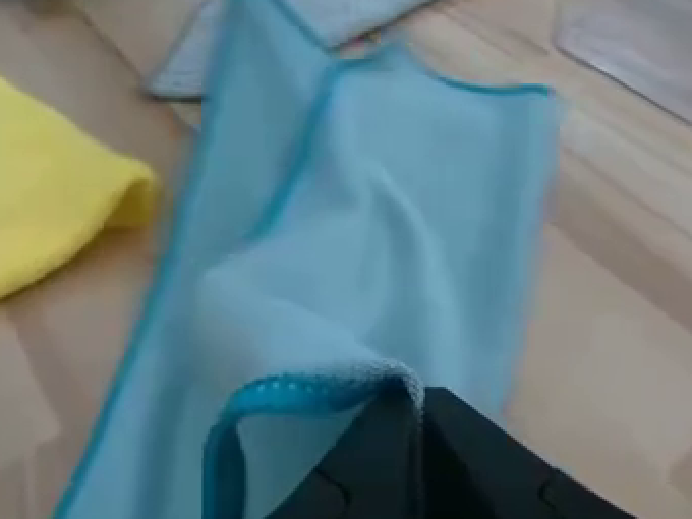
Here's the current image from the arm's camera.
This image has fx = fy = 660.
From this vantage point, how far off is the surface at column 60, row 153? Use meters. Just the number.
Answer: 0.372
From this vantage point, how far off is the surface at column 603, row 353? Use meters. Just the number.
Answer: 0.289
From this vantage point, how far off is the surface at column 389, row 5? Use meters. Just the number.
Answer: 0.492
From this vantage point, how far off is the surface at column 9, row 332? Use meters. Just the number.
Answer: 0.310
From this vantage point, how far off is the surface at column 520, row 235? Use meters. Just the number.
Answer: 0.335
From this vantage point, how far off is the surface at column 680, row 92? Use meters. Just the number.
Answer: 0.418
